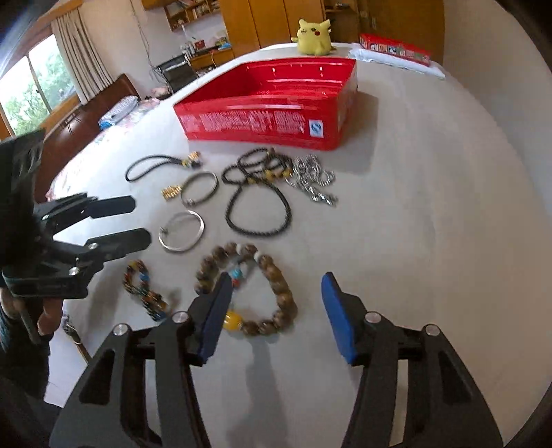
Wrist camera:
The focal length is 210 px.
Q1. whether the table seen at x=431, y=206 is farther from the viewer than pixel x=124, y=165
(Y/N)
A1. N.

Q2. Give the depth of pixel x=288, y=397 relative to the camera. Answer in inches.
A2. Pixel x=288, y=397 sits about 4.1 in away.

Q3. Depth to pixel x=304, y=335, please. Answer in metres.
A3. It's 0.126 m away.

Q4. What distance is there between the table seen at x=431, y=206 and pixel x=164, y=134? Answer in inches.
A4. Best guess: 17.9 in.

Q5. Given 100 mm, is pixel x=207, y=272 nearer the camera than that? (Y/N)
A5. N.

